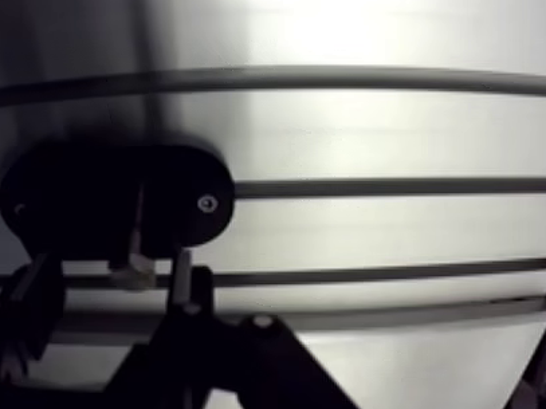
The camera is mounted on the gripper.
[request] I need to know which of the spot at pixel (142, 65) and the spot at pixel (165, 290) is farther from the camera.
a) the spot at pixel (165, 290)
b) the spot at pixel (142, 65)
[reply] a)
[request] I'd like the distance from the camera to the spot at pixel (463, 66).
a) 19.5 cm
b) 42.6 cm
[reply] a)
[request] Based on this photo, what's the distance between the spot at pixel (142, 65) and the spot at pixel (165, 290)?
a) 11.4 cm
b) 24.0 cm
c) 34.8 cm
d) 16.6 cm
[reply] a)
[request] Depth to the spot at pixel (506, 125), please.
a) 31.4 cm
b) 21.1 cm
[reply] b)
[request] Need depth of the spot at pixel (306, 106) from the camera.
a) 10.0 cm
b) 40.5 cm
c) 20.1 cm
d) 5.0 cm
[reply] c)
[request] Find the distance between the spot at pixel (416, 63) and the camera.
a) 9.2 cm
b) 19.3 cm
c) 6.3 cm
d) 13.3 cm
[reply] b)
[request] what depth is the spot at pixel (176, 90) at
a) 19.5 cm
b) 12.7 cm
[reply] a)
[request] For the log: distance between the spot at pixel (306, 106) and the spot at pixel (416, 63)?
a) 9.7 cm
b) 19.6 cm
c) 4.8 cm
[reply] c)
